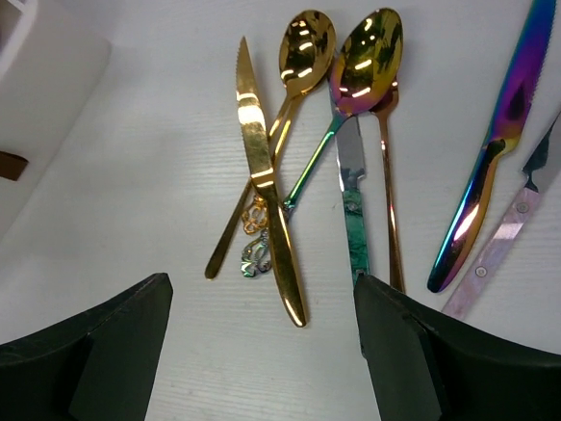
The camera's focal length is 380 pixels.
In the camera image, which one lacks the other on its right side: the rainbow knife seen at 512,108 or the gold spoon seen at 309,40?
The rainbow knife.
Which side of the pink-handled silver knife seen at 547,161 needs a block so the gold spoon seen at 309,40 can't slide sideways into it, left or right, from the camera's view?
Left.
